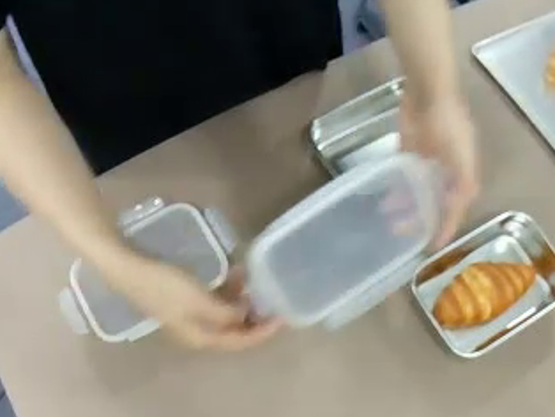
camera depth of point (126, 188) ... 33.6in
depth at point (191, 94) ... 32.6in
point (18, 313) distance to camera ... 30.8in
